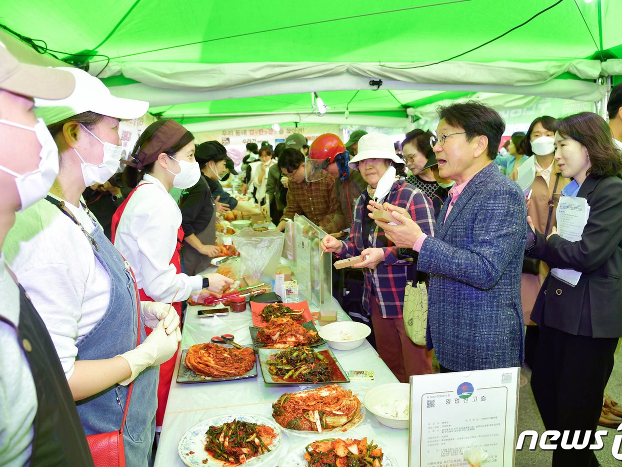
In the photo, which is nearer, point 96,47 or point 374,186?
point 374,186

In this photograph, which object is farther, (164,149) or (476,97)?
(476,97)

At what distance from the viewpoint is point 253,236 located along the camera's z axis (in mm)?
3175

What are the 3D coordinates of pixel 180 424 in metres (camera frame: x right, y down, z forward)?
(-0.48, 0.70, 1.56)

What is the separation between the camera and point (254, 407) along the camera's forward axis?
5.47 ft

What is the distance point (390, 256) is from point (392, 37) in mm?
2746

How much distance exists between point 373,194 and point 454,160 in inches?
36.7

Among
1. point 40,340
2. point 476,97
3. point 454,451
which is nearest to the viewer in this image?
point 40,340

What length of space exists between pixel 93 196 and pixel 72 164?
339cm

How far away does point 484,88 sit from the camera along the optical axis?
464 centimetres

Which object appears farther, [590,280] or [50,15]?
[50,15]

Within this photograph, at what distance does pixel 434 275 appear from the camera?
77.3 inches

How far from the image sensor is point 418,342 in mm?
2457

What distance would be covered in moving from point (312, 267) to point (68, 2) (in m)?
2.50

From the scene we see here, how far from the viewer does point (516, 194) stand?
66.7 inches

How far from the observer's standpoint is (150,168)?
2.25 m

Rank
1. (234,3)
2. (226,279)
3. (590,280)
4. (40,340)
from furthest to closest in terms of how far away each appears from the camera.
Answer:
(234,3), (226,279), (590,280), (40,340)

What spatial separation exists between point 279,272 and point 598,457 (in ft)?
7.29

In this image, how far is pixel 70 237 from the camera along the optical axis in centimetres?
111

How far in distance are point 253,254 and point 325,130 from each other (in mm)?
12570

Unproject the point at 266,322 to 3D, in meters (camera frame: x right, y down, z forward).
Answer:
(-0.26, 0.52, 2.49)

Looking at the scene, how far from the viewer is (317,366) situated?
72.2 inches

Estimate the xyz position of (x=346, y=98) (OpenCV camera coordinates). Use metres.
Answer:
(0.83, -3.12, 9.81)
